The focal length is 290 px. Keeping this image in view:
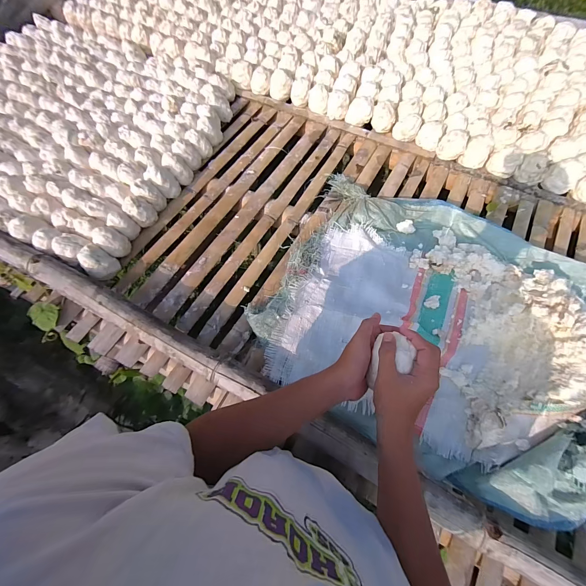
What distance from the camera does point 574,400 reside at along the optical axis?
0.558 meters

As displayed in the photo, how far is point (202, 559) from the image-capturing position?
0.183 meters

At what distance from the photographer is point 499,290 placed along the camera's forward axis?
2.425 feet

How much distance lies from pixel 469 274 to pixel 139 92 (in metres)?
1.215

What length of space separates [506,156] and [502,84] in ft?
1.117

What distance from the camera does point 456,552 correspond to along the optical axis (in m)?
0.526

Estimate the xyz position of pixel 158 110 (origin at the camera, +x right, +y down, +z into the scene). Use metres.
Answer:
(-0.445, -0.607, 0.943)

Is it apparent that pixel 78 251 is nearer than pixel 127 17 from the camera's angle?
Yes

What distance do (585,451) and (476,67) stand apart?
4.037ft

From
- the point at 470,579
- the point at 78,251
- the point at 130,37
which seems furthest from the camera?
the point at 130,37

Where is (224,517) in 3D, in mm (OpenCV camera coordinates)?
(-51, 166, 222)

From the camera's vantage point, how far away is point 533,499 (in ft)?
1.686

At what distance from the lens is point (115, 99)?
96.3 centimetres

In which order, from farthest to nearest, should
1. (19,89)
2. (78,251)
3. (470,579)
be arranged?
(19,89) → (78,251) → (470,579)

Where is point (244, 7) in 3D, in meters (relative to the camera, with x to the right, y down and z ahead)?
(-0.206, -1.227, 1.200)

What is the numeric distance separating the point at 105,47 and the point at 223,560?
1570 mm

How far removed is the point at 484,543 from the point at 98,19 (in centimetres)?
199.6

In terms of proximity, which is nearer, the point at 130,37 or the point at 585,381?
the point at 585,381

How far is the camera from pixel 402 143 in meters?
0.983

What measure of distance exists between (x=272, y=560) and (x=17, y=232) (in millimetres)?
891

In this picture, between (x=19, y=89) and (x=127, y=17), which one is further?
(x=127, y=17)

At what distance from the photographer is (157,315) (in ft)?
2.346

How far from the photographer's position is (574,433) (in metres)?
0.551
